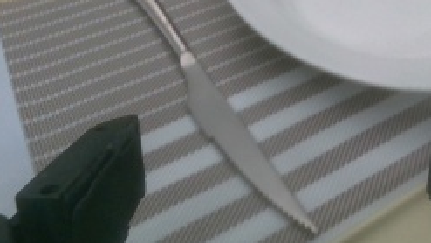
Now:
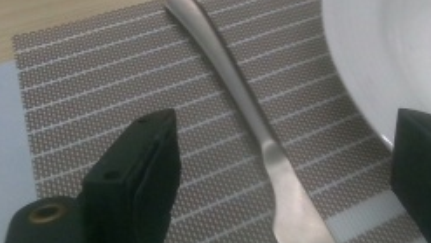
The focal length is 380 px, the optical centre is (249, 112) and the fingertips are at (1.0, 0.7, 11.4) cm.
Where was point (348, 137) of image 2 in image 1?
[246, 48]
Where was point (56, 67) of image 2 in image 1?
[28, 22]
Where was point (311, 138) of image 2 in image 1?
[218, 52]
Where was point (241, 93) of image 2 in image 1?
[167, 28]
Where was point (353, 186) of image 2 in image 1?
[249, 76]
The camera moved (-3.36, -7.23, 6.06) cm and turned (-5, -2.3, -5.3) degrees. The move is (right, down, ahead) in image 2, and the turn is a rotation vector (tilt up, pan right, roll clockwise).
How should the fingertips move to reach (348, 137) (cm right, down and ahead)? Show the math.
Same point in image 1: (246, 48)
Lens distortion: small
With the camera's turn undone = (246, 48) rotated by (5, 2.3, 5.3) degrees = (269, 14)
Shift in y = 14 - 137 = -123 px
Pixels from centre = 14 - 112 = -98 px
Depth = (focal length · move down - pixels from centre · move ahead) / shift = (380 · (-7.23) - (-98) · 6.06) / (-123) = (-2747.4 - (-593.88)) / (-123) = -2153.52 / (-123) = 17.5 cm
Right of the camera = (x - centre x) · depth / focal length = (348 - 249) · 17.5 / 380 = 4.6 cm
Down from the camera = (y - centre y) · depth / focal length = (137 - 112) · 17.5 / 380 = 1.2 cm
From the fingertips = (right, down, depth) - fingertips = (4.6, 1.2, 17.5) - (1.0, 0.7, 11.4) = (3.6, 0.5, 6.1) cm
Would the fingertips close on that exact spot? no
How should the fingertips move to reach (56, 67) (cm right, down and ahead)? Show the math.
Same point in image 1: (28, 22)
Lens distortion: small
With the camera's turn undone = (28, 22) rotated by (5, 2.3, 5.3) degrees = (53, -31)
Shift in y = -31 - 67 = -98 px
Pixels from centre = -31 - 112 = -143 px
Depth = (focal length · move down - pixels from centre · move ahead) / shift = (380 · (-7.23) - (-143) · 6.06) / (-98) = (-2747.4 - (-866.58)) / (-98) = -1880.82 / (-98) = 19.2 cm
Right of the camera = (x - centre x) · depth / focal length = (56 - 249) · 19.2 / 380 = -9.8 cm
Down from the camera = (y - centre y) · depth / focal length = (67 - 112) · 19.2 / 380 = -2.3 cm
From the fingertips = (right, down, depth) - fingertips = (-9.8, -2.3, 19.2) - (1.0, 0.7, 11.4) = (-10.8, -3.0, 7.8) cm
Would the fingertips close on that exact spot? no
